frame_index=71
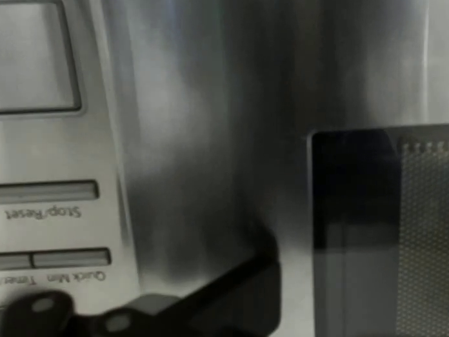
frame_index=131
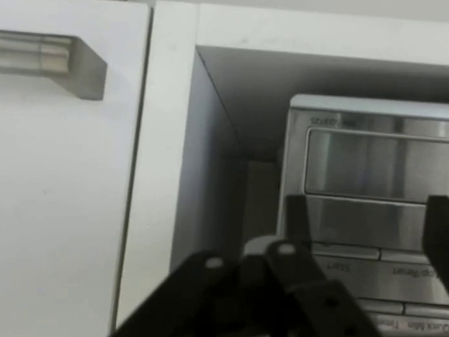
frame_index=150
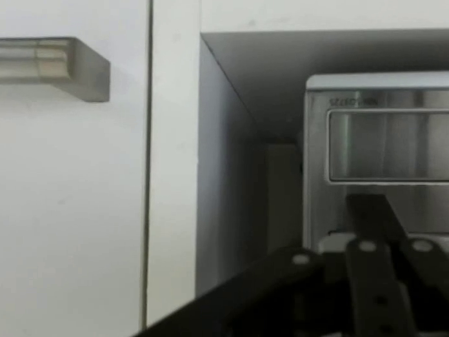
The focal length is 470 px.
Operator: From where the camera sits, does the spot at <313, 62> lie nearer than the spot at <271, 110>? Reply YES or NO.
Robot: YES
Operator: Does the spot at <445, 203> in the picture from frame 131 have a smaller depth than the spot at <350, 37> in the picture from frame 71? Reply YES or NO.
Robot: NO
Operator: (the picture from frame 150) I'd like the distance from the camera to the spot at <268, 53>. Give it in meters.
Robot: 0.215 m
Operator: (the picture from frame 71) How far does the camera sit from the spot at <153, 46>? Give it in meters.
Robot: 0.126 m
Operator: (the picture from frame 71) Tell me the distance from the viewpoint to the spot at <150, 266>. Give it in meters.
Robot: 0.147 m
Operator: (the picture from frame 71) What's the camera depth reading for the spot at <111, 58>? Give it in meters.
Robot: 0.127 m
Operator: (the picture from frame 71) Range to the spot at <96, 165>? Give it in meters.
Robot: 0.137 m
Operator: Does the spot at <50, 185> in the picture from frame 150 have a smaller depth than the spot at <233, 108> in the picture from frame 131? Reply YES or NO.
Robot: YES
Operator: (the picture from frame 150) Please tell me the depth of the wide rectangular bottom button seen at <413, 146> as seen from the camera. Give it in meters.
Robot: 0.184 m
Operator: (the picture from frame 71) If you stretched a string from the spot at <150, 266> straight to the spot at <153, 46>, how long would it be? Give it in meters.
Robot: 0.065 m
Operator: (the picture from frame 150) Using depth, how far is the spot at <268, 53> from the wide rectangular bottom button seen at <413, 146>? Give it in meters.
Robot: 0.077 m
